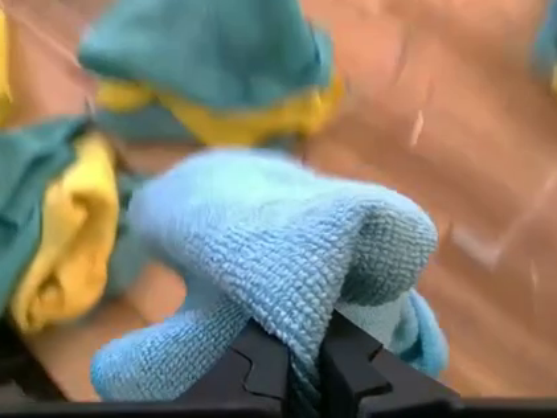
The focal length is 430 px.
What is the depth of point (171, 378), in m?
0.100
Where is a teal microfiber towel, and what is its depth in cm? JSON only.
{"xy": [553, 40], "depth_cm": 34.8}
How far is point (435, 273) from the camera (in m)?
0.338
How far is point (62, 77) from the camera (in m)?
0.447
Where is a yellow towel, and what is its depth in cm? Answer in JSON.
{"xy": [65, 279], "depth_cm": 33.4}
